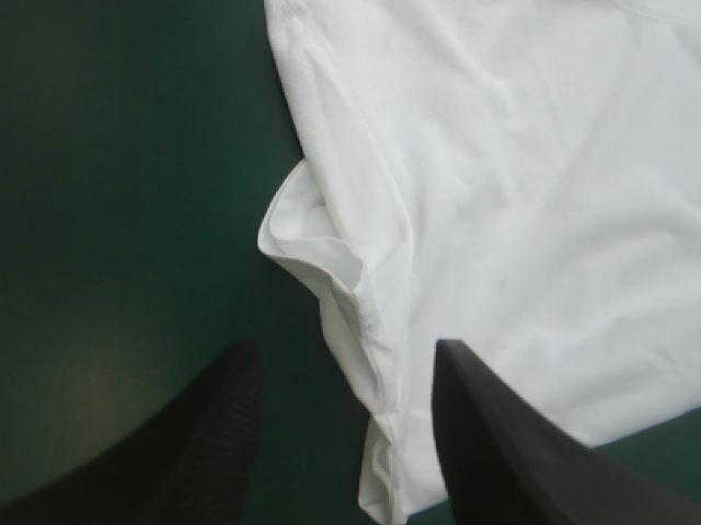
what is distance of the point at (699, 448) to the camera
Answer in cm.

About 27.9 cm.

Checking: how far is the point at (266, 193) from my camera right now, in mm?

Roughly 294 mm from the viewpoint.

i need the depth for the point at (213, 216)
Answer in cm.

29.1 cm from the camera.

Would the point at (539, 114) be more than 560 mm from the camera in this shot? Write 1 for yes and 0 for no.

0

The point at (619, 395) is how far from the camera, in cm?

28.2 cm.

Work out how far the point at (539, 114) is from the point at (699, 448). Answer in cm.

approx 19.3 cm

